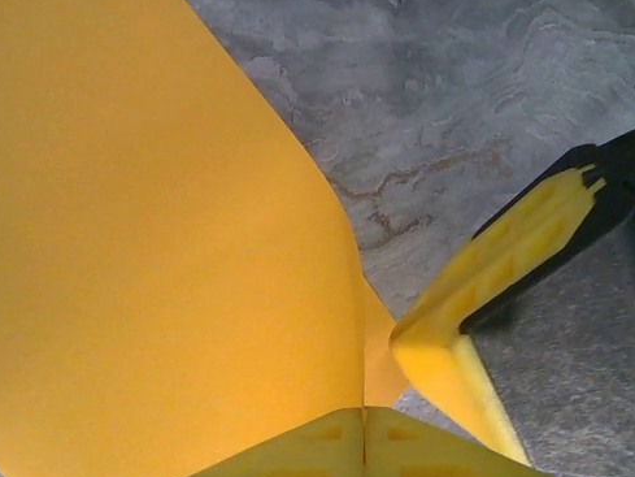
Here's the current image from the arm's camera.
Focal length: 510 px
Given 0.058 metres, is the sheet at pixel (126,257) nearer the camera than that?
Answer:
No.
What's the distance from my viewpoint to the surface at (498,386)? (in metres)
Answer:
0.097 metres.
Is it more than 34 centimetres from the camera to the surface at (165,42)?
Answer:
No.
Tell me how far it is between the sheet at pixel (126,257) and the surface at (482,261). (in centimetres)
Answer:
8.9 centimetres.
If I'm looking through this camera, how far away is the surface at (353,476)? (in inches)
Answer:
2.6 inches.
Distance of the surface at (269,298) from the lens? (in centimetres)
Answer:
14.5 centimetres.
